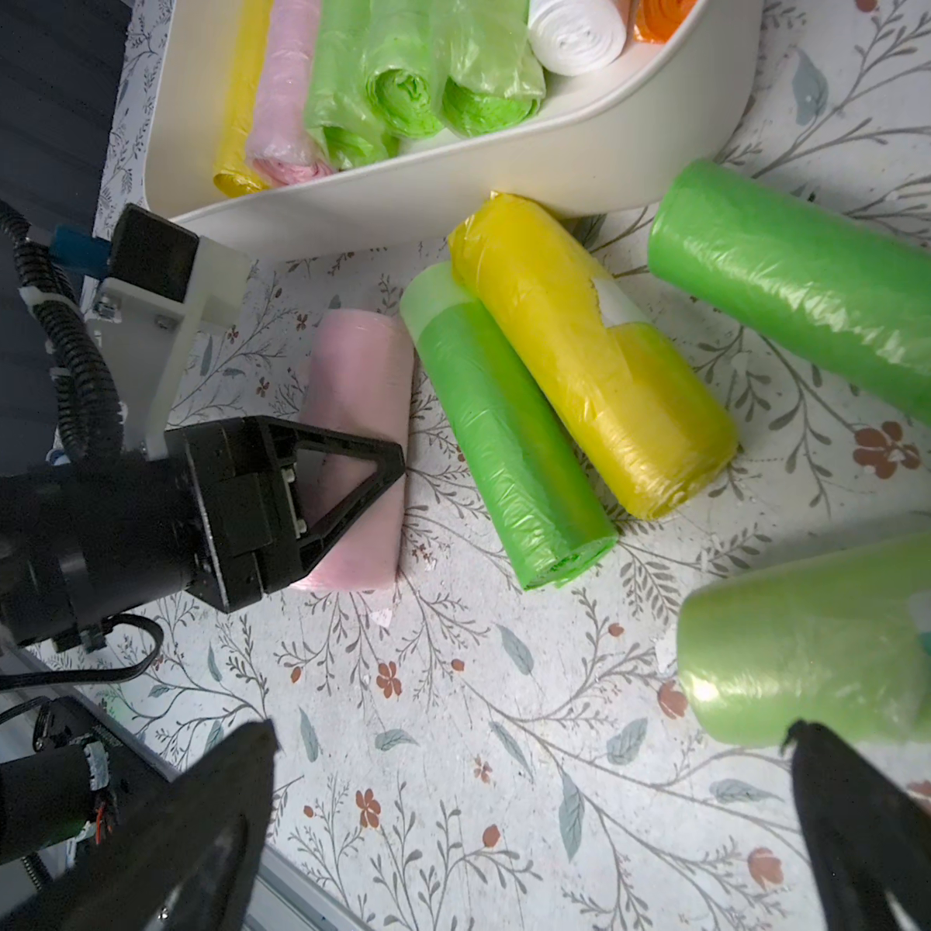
If someone looked at this image through the back of the sheet, on which side of the pink roll at 361,366 would they see the yellow roll at 655,434, left or right?
a. right b. left

b.

Suppose scene points in front of the lens get negative z values. Which object's z is the minimum of the two, the yellow roll at 655,434 or the pink roll at 361,366?
a. the yellow roll b. the pink roll

b.

If the picture were mirrored vertically, on which side of the pink roll at 361,366 would the yellow roll at 655,434 show up, right or left?
a. left b. right

b.

